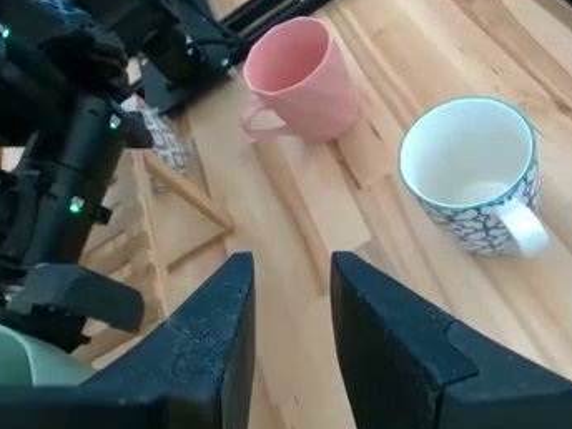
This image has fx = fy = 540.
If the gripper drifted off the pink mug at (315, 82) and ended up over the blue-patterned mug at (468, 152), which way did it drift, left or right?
right
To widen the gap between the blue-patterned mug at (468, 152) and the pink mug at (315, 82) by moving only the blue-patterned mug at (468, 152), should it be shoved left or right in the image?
right
